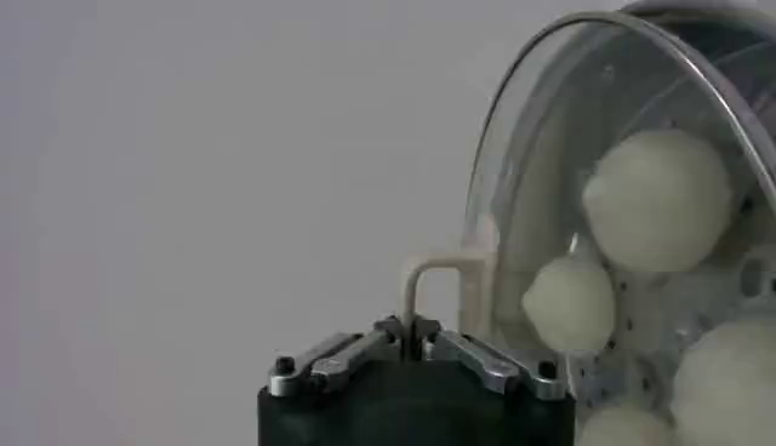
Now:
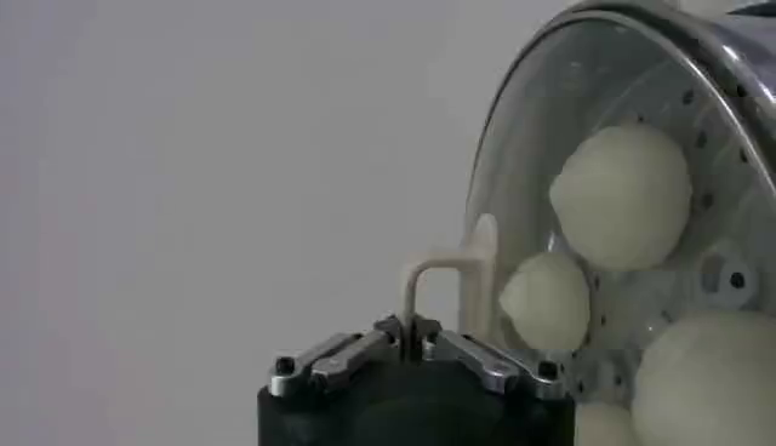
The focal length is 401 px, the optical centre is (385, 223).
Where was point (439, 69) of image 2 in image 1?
[460, 71]
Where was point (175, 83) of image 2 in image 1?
[198, 80]
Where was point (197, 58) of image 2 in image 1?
[220, 56]
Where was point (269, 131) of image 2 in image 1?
[290, 129]
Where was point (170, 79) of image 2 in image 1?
[193, 76]
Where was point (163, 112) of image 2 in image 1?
[185, 108]
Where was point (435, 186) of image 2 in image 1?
[454, 187]
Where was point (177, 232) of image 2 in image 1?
[196, 228]
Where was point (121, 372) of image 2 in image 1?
[137, 366]
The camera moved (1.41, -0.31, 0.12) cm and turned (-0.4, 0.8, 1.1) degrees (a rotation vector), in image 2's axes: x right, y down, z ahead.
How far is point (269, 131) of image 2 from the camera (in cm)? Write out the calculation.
Match in image 1: (290, 129)
Lens distortion: small
With the camera's turn undone = (290, 129) rotated by (0.4, -0.8, -1.1) degrees = (282, 128)
Disparity in x = 282 - 269 = 13 px
Pixels from centre = 282 - 385 = -103 px
Depth = (focal length * move right - pixels from centre * move ahead) / disparity = (401 * 1.41 - (-103) * 0.12) / 13 = (565.41 - (-12.36)) / 13 = 577.77 / 13 = 44.4 cm
